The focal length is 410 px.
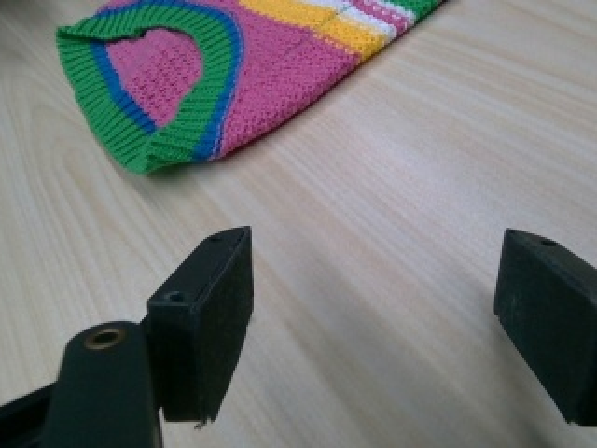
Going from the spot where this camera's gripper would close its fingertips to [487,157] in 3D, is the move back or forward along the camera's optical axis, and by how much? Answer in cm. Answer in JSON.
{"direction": "forward", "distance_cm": 1.9}

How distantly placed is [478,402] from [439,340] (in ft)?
0.058

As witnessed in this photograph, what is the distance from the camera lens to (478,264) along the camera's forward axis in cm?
11.4

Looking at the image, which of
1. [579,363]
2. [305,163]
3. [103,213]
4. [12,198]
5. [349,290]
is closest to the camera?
[579,363]

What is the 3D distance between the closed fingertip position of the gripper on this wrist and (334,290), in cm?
2.1

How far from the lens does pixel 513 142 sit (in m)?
0.129

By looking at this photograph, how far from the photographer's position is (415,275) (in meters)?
0.119

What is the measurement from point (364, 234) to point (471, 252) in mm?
33

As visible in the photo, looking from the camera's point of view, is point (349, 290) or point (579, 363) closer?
point (579, 363)

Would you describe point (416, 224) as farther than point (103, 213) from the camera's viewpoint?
No

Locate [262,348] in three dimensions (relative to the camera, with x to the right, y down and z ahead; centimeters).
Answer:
(-1.1, 3.7, 12.4)

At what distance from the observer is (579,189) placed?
11.5 centimetres

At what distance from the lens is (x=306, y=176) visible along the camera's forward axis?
0.491 feet

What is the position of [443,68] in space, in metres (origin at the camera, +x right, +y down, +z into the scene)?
(0.057, -0.061, 0.154)

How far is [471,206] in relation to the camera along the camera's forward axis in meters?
0.124

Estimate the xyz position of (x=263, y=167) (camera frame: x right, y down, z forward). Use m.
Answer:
(-0.013, -0.022, 0.158)

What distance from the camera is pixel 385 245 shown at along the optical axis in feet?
0.415

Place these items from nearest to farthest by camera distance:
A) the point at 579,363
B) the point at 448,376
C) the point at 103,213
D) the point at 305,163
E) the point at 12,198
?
the point at 579,363, the point at 448,376, the point at 305,163, the point at 103,213, the point at 12,198

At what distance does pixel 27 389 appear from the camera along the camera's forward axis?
14.4 centimetres

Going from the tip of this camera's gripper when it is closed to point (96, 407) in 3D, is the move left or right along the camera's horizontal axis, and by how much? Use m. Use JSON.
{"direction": "left", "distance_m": 0.044}

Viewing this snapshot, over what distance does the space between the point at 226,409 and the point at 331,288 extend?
46mm

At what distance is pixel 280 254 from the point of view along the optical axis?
137 mm

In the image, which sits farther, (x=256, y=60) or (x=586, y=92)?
(x=256, y=60)

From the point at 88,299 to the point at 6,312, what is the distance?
0.036 metres

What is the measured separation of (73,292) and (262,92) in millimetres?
105

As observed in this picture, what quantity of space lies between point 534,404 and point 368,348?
44 millimetres

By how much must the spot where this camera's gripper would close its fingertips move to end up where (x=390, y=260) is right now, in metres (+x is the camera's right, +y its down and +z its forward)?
(0.010, 0.005, 0.013)
